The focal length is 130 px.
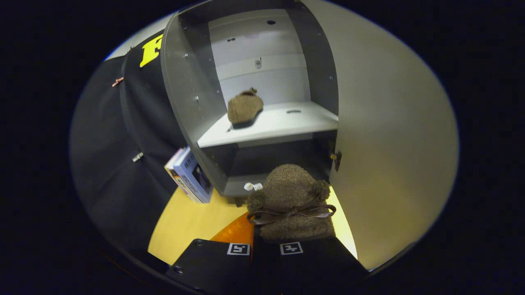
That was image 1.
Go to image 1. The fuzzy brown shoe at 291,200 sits 11.6 centimeters from the camera.
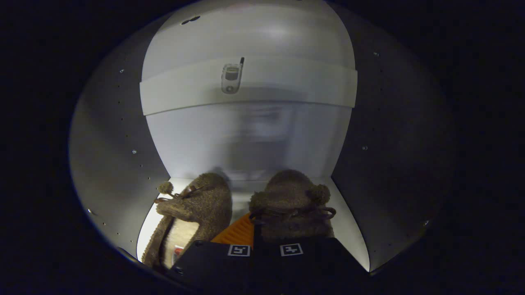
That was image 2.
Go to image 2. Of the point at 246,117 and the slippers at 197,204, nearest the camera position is the slippers at 197,204.
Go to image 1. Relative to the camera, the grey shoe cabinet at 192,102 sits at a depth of 27.4 centimeters.
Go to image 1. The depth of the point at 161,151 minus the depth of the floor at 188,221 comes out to 28.1 centimeters.
